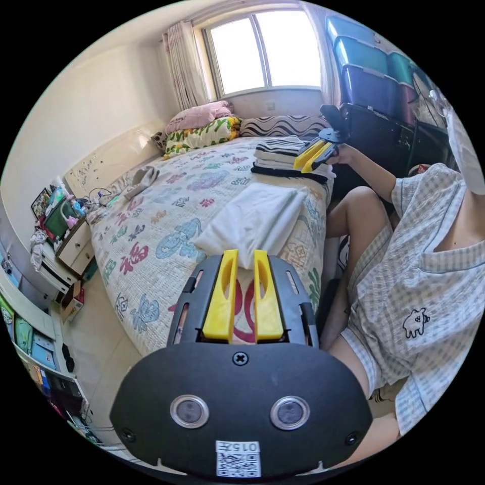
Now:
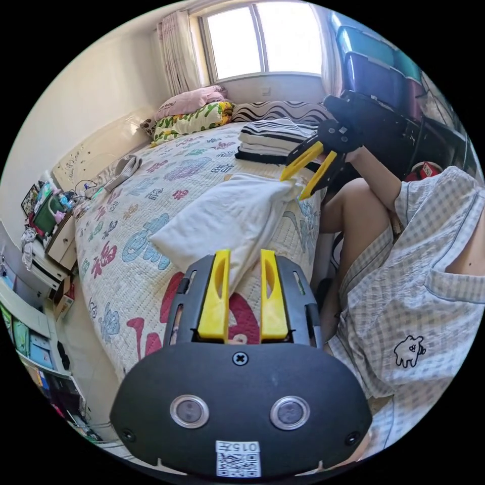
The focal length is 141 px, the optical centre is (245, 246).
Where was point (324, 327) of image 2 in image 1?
[335, 321]
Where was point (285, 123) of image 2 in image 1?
[293, 141]
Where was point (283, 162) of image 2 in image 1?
[293, 175]
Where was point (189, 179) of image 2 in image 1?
[212, 189]
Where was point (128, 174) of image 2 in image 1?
[147, 183]
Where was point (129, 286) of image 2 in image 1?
[168, 278]
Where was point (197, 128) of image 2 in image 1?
[208, 142]
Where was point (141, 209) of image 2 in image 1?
[169, 214]
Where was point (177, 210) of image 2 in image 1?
[206, 215]
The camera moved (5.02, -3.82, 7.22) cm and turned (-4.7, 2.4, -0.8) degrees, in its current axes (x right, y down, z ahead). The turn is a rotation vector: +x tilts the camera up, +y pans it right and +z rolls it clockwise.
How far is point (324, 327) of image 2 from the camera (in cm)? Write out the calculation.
Same point in image 1: (335, 321)
Lens distortion: too large to triangulate
Estimated depth ≈ 48.8 cm
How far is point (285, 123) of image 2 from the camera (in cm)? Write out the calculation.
Same point in image 1: (293, 141)
Lens distortion: too large to triangulate
Estimated depth ≈ 42.3 cm
